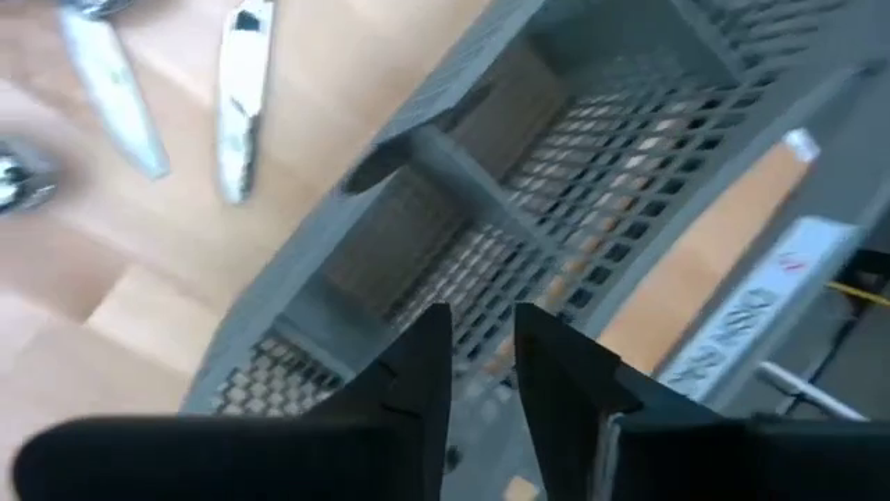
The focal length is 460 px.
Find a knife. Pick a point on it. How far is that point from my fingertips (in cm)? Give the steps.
Where the fingertips would meet: pixel (487, 324), depth ≈ 10.9 cm
Knife: pixel (245, 49), depth ≈ 24.6 cm
Forward = object depth - fingertip depth = 24.6 - 10.9 = 13.7 cm
Right of the fingertips ≈ -11.8 cm
Down from the fingertips ≈ -12.6 cm
Straight-line distance = √(forward² + right² + down²) = √(13.7² + (-11.8)² + (-12.6)²) = 22.0 cm
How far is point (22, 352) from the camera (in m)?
0.247
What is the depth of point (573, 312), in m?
0.174
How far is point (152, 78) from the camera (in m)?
0.238
